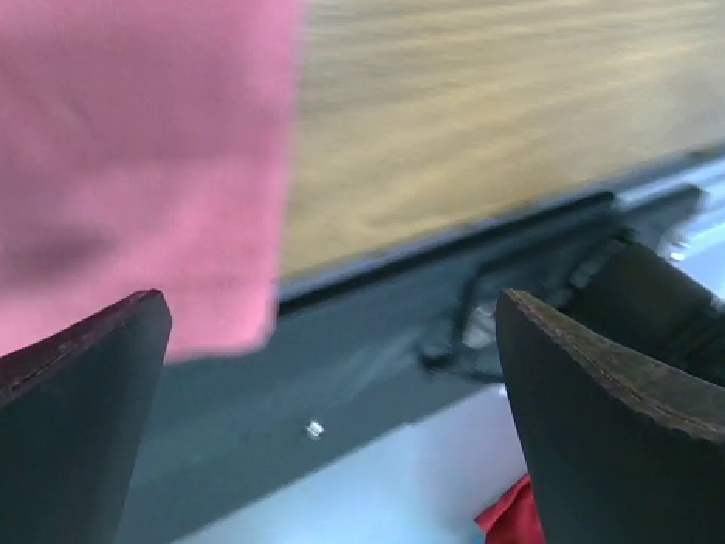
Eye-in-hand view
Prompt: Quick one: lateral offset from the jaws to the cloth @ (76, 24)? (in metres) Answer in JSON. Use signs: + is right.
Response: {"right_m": -0.056}

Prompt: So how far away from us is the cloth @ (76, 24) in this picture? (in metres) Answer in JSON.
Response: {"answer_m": 0.133}

